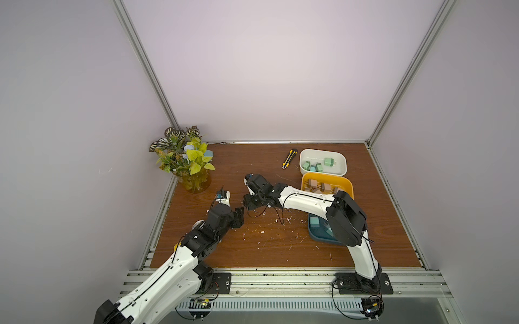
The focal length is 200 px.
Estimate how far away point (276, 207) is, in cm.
67.5
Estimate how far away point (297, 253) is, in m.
0.817
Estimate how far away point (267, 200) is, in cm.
67.8
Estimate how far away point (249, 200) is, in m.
0.807
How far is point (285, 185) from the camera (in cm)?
67.5
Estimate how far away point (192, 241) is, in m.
0.567
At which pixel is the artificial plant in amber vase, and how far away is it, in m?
(189, 157), 0.819 m
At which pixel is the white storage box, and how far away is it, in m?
(320, 161), 1.111 m
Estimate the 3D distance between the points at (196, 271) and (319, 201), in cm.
46.5
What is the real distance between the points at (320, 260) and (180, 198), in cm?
72.4
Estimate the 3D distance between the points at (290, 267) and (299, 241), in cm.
11.0
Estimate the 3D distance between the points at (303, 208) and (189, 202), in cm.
63.5
